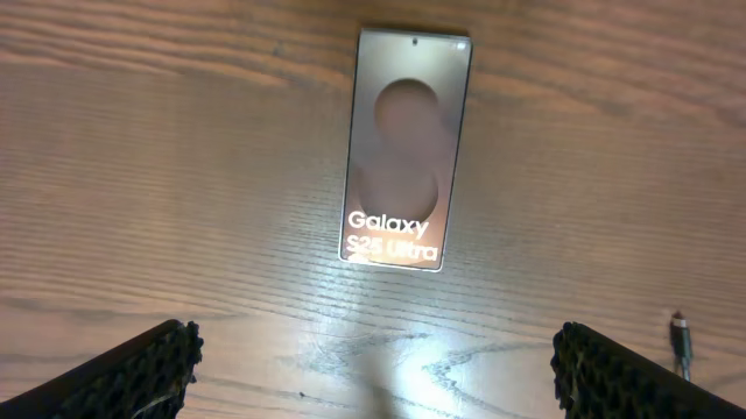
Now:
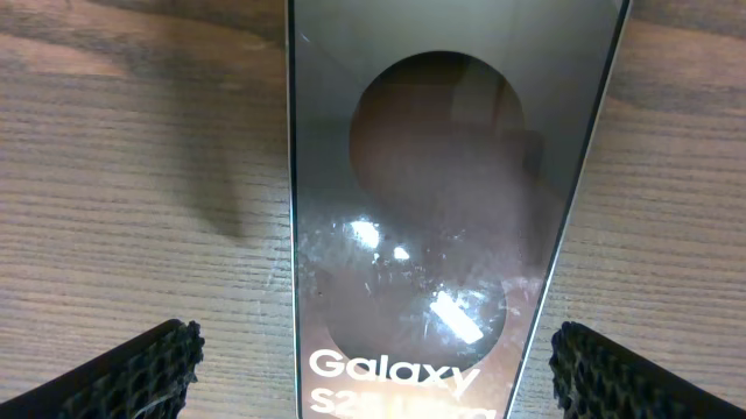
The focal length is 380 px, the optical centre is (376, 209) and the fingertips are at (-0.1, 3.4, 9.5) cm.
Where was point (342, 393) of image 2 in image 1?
[362, 238]
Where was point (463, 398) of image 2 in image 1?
[421, 240]
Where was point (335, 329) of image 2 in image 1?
[362, 199]
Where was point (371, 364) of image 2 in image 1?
[377, 220]
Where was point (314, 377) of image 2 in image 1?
[350, 228]
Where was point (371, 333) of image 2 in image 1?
[378, 201]
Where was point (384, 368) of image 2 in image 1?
[383, 222]
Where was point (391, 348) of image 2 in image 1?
[387, 210]
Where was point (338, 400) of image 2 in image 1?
[360, 243]
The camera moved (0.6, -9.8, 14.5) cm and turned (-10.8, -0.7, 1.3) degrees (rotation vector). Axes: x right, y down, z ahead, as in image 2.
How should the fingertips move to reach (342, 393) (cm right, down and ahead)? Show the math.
Same point in image 1: (362, 238)
Lens distortion: small
Corrected for the turn = (362, 238) rotated by (10.8, 0.7, -1.3) degrees = (366, 166)
Shift in y = 166 - 393 = -227 px
Pixels from centre = 166 - 209 = -43 px
Depth = (focal length · move down - pixels from centre · move ahead) / shift = (380 · (-9.8) - (-43) · 14.5) / (-227) = (-3724 - (-623.5)) / (-227) = -3100.5 / (-227) = 13.7 cm
Right of the camera = (x - centre x) · depth / focal length = (342 - 376) · 13.7 / 380 = -1.2 cm
Down from the camera = (y - centre y) · depth / focal length = (393 - 209) · 13.7 / 380 = 6.6 cm
From the fingertips = (right, down, depth) - fingertips = (-1.2, 6.6, 13.7) - (-0.1, 3.4, 9.5) = (-1.1, 3.2, 4.2) cm
Would the fingertips close on that exact spot? no
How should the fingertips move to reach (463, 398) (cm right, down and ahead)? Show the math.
Same point in image 1: (421, 240)
Lens distortion: small
Corrected for the turn = (421, 240) rotated by (10.8, 0.7, -1.3) degrees = (426, 167)
Shift in y = 167 - 398 = -231 px
Pixels from centre = 167 - 209 = -42 px
Depth = (focal length · move down - pixels from centre · move ahead) / shift = (380 · (-9.8) - (-42) · 14.5) / (-231) = (-3724 - (-609)) / (-231) = -3115 / (-231) = 13.5 cm
Right of the camera = (x - centre x) · depth / focal length = (463 - 376) · 13.5 / 380 = 3.1 cm
Down from the camera = (y - centre y) · depth / focal length = (398 - 209) · 13.5 / 380 = 6.7 cm
From the fingertips = (right, down, depth) - fingertips = (3.1, 6.7, 13.5) - (-0.1, 3.4, 9.5) = (3.2, 3.3, 4.0) cm
Would the fingertips close on that exact spot? no
